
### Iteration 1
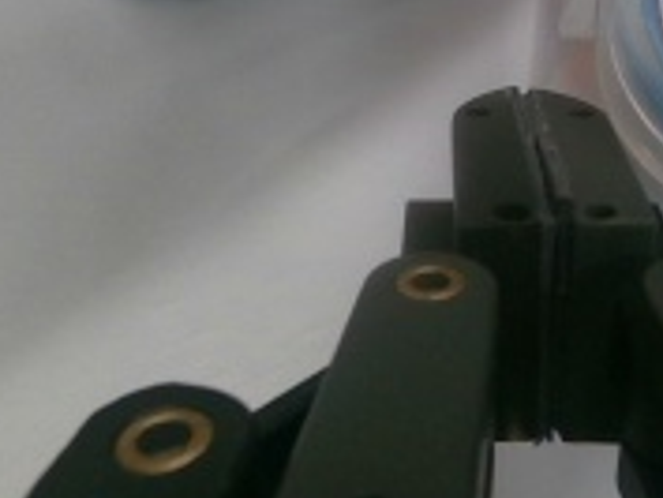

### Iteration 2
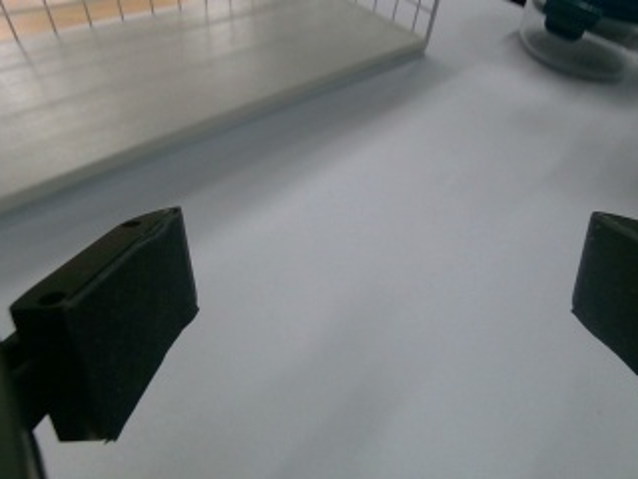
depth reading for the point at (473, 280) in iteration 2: 230 mm
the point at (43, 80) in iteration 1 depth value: 141 mm
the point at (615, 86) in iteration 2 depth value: 406 mm
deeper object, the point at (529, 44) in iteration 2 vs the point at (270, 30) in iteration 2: the point at (529, 44) in iteration 2
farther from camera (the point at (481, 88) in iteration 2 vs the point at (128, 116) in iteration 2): the point at (481, 88) in iteration 2
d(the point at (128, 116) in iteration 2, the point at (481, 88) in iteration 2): 286 mm
